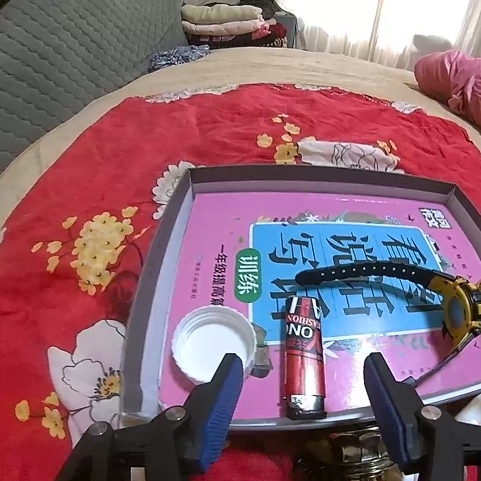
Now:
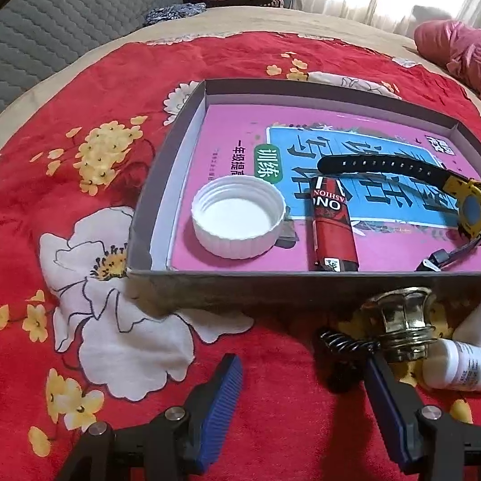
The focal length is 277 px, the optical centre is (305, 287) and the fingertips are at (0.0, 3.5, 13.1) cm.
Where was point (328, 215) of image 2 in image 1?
[299, 346]
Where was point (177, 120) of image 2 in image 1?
[162, 222]
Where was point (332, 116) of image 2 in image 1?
[320, 200]
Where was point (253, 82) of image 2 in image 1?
[238, 169]
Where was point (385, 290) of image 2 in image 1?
[343, 429]
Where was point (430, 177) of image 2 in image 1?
[414, 276]
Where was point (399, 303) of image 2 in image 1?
[354, 442]
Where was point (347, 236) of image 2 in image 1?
[315, 368]
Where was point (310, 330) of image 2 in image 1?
[281, 450]
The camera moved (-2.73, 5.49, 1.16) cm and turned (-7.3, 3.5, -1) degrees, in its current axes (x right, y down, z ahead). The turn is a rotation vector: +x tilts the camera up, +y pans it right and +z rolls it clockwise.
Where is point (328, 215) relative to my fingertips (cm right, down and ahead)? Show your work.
In image 1: (299, 346)
Lens distortion: small
Corrected for the turn = (299, 346) rotated by (7.3, -3.5, 1) degrees = (282, 310)
Shift in y = 310 - 215 = 95 px
Pixels from centre = 310 - 287 = 23 px
Depth = (focal length * move down - pixels from centre * move ahead) / shift = (277 * 5.49 - 23 * 1.16) / 95 = (1520.73 - 26.68) / 95 = 1494.05 / 95 = 15.7 cm
Right of the camera ~ 1.4 cm
Down from the camera ~ -4.2 cm
From the fingertips = (right, down, depth) - fingertips = (1.4, -4.2, 15.7) - (0.0, 3.5, 13.1) = (1.4, -7.7, 2.6) cm
Is that point where the fingertips would close? no
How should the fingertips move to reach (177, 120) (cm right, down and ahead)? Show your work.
In image 1: (162, 222)
Lens distortion: too large to triangulate
Depth by eye ~ 15.7 cm
Right of the camera ~ -9.2 cm
Down from the camera ~ -12.0 cm
From the fingertips = (right, down, depth) - fingertips = (-9.2, -12.0, 15.7) - (0.0, 3.5, 13.1) = (-9.2, -15.5, 2.6) cm
Is that point where the fingertips would close? no
